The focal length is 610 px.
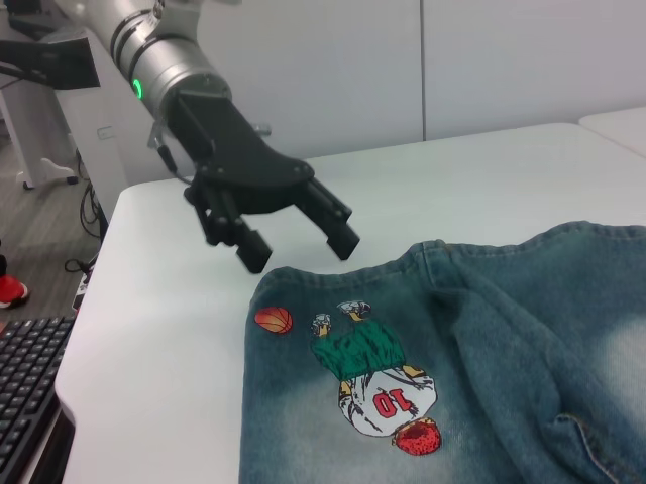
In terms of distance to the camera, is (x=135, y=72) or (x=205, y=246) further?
(x=205, y=246)

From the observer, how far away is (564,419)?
1.018ft

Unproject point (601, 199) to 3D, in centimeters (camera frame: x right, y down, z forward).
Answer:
(25.2, -4.2, 57.1)

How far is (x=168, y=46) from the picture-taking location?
1.321 ft

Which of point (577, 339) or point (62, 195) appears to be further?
point (62, 195)

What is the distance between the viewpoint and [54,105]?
2.296 metres

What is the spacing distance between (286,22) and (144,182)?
26.7 centimetres

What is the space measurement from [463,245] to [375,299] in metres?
0.091

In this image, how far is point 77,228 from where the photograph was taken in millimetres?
2112

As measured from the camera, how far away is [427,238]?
0.538m

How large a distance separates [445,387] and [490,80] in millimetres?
522

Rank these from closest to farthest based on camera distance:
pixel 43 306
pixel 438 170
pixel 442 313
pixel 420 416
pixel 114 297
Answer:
pixel 420 416 < pixel 442 313 < pixel 114 297 < pixel 438 170 < pixel 43 306

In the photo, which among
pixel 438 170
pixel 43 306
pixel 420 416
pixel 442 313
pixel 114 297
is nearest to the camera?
pixel 420 416

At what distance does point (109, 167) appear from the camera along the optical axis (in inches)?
53.52

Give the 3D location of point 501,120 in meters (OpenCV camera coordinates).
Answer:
(0.223, -0.161, 0.800)

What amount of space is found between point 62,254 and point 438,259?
174.5cm

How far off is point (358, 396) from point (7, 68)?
120.8cm

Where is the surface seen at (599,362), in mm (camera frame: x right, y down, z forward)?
(164, 72, 375)

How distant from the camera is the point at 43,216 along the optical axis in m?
2.239

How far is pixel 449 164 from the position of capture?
27.15 inches

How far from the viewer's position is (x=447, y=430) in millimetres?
333

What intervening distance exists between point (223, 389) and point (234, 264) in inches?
6.55

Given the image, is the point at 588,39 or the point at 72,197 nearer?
the point at 588,39
